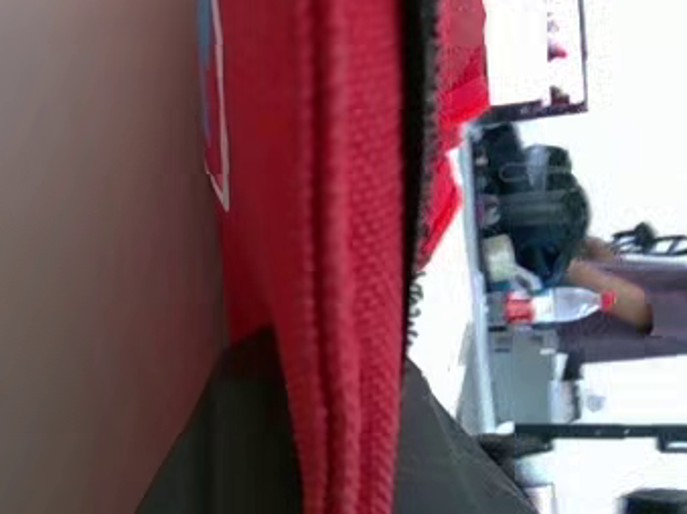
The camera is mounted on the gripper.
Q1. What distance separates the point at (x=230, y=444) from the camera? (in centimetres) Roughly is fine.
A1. 7 centimeters

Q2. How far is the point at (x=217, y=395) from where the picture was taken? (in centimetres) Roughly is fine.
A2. 7 centimeters

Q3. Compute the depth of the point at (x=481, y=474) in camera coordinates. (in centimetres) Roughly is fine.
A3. 7 centimeters

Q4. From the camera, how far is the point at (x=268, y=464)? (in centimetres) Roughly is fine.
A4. 7 centimeters

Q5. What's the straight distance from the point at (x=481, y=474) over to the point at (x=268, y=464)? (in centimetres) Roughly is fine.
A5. 2 centimeters

